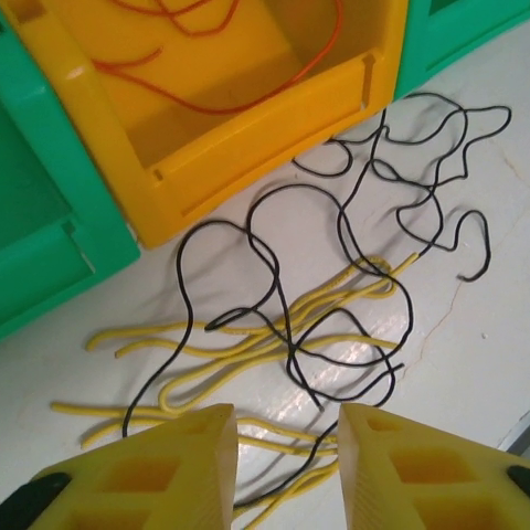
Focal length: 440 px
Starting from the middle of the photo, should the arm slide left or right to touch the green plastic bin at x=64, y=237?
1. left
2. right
1
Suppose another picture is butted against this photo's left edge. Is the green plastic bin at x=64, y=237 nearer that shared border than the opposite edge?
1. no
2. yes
2
